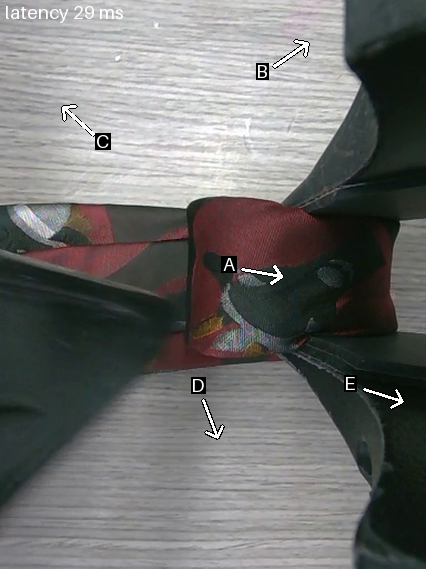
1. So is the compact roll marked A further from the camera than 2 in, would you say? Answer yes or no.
Yes
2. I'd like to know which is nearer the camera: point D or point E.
Point E
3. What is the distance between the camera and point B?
Roughly 6.1 in
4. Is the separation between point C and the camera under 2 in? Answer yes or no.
No
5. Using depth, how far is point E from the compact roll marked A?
Roughly 2.1 in
